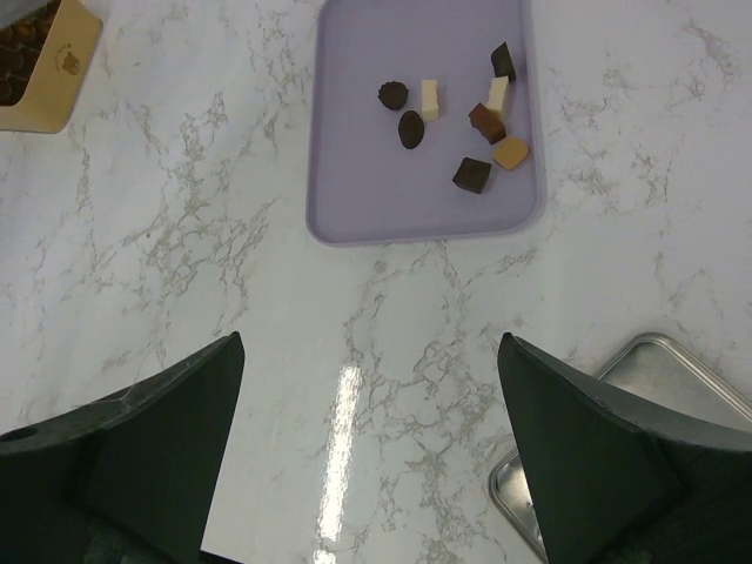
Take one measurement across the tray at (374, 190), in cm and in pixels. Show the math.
Real span ≈ 22.9 cm
Edge pixels: (311, 122), (537, 122)
Span in pixels = 537 - 311 = 226 px
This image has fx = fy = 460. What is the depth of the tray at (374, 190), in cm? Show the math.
Distance from the camera = focal length * real span / span in pixels = 460 * 22.9 / 226 = 46.6 cm
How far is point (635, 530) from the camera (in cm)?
7.2
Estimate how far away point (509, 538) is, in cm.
35.2
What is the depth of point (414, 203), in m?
0.439
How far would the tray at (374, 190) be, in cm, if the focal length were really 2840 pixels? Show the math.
Distance from the camera = focal length * real span / span in pixels = 2840 * 22.9 / 226 = 287.8 cm
